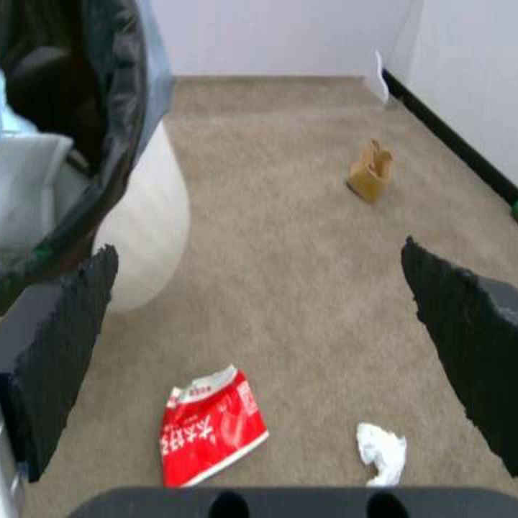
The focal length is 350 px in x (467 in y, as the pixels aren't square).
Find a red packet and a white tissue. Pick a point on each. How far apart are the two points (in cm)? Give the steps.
Red packet: pixel (214, 425), depth ≈ 50.4 cm
White tissue: pixel (382, 448), depth ≈ 54.6 cm
Offset across the image ≈ 26.4 cm
Depth offset = 54.6 - 50.4 = 4.2 cm
Total distance = √(offset across the image² + depth offset²) = √(26.4² + 4.2²) = 26.7 cm
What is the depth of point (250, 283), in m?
0.709
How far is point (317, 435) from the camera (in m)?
0.566
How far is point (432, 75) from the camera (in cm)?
141.1
